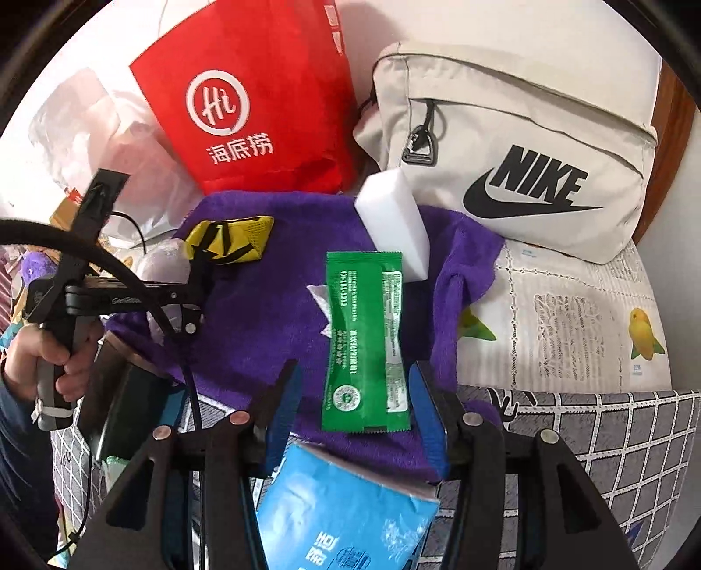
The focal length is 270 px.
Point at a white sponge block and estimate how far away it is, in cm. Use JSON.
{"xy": [394, 219], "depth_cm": 17.6}
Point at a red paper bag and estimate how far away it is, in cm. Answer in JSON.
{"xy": [263, 101], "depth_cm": 20.1}
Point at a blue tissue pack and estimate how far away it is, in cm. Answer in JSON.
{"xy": [342, 518], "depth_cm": 10.1}
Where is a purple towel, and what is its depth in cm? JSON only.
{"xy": [263, 307], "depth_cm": 24.1}
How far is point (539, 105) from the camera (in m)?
0.146
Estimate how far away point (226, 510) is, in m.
0.040
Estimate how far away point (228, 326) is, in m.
0.236
